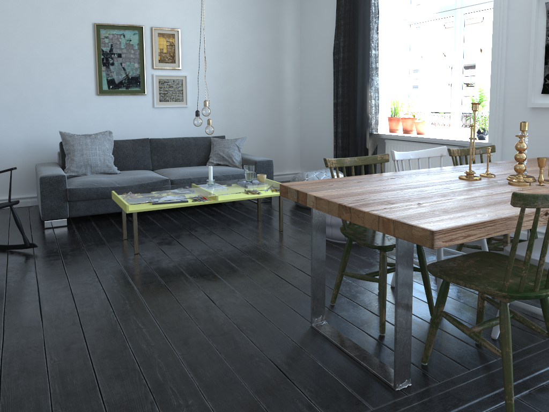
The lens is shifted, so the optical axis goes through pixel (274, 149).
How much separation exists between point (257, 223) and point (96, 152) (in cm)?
185

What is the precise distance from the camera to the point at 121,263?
3.33 meters

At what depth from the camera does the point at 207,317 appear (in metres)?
2.49

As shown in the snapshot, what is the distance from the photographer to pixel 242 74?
6.29 metres

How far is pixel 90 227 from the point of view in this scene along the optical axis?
429 centimetres

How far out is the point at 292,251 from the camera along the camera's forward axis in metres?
3.59

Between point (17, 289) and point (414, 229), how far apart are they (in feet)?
8.16

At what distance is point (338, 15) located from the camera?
5.65 meters

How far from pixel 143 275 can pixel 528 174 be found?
8.01 feet

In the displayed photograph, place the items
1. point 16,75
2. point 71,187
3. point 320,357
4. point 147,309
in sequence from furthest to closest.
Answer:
point 16,75
point 71,187
point 147,309
point 320,357

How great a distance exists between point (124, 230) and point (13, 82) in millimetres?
2365

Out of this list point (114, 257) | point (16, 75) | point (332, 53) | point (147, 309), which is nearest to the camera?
point (147, 309)

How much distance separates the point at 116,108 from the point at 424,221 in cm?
466

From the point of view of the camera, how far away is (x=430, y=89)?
17.2 ft

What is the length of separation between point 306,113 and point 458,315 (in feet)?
14.3

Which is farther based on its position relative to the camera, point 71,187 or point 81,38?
point 81,38

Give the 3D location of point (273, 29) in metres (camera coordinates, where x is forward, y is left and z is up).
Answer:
(6.46, 0.02, 1.65)

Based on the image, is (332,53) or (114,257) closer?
(114,257)

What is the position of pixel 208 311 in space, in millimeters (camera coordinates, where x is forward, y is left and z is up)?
(2557, 359, -878)

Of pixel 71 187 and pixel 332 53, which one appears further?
pixel 332 53

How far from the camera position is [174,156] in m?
5.49

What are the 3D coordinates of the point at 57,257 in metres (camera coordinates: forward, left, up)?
(3.46, 1.60, -0.79)

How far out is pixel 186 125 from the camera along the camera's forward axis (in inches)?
236
